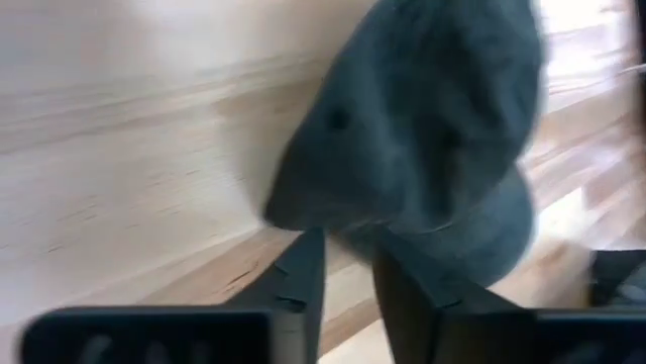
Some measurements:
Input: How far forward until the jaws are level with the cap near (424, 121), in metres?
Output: 0.055
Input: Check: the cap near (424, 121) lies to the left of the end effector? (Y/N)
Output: N
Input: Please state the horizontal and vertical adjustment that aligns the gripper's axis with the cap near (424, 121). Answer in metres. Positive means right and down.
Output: (0.035, -0.031)
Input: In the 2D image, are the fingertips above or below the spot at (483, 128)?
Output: below
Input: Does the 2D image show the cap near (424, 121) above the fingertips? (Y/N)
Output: Y
